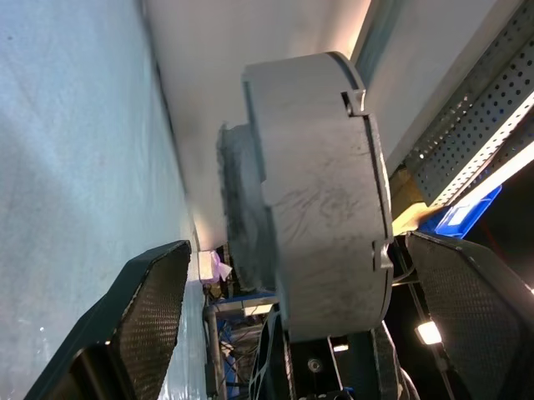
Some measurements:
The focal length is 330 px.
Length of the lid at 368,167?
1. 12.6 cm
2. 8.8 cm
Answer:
2
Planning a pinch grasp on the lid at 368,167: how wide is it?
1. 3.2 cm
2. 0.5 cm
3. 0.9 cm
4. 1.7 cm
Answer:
1
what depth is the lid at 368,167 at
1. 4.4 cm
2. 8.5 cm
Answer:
2
